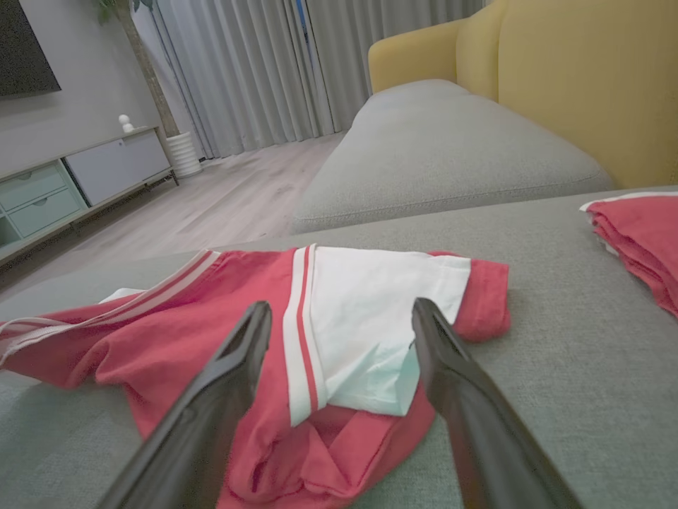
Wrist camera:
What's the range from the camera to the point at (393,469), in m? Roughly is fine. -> 0.16m.
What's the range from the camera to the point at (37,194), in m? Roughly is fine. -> 1.89m.
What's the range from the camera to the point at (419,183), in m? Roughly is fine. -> 0.61m.
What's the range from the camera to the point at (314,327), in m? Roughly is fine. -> 0.20m.
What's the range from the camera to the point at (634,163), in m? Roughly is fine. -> 0.53m.
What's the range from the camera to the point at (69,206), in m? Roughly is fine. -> 2.06m.
